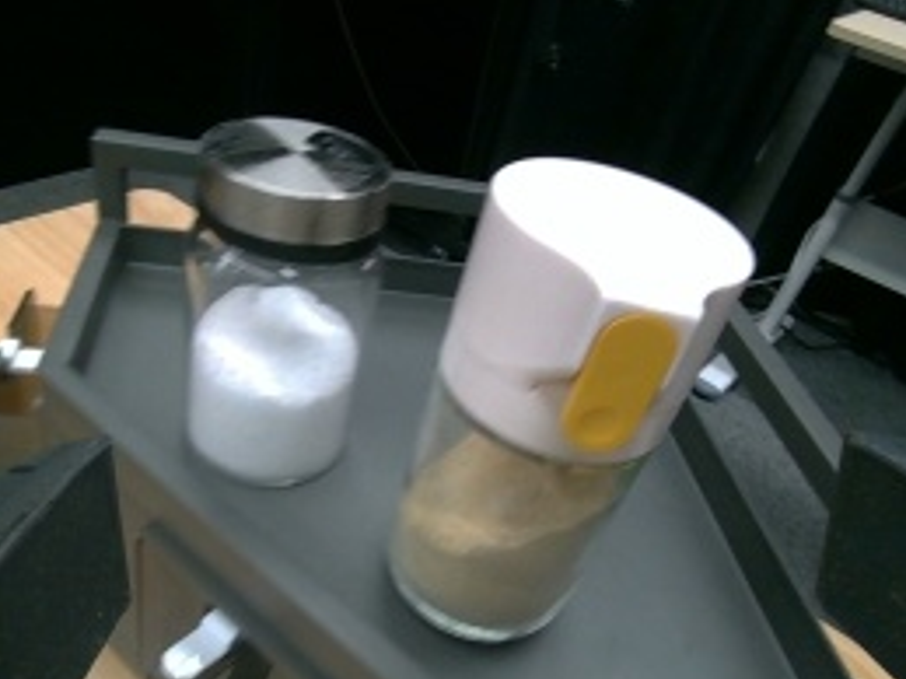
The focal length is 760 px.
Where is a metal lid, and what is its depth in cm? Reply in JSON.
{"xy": [292, 180], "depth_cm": 19.8}
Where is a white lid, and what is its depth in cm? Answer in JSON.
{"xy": [610, 264], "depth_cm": 14.5}
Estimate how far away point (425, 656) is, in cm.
21.9
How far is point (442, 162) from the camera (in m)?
1.92
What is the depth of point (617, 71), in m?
2.03
